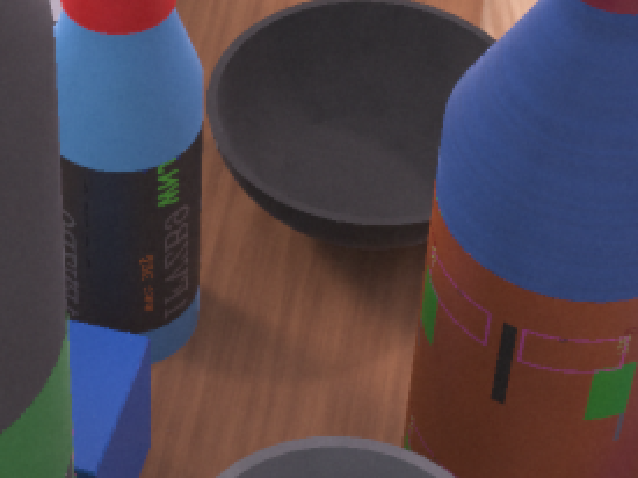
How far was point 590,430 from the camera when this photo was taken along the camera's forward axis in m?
0.56

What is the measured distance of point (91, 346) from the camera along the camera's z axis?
23.79 inches

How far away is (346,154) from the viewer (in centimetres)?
72.0

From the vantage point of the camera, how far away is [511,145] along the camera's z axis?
508 millimetres

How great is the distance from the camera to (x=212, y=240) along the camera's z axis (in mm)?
697

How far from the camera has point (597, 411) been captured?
1.813ft

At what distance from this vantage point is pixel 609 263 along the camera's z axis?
513 millimetres
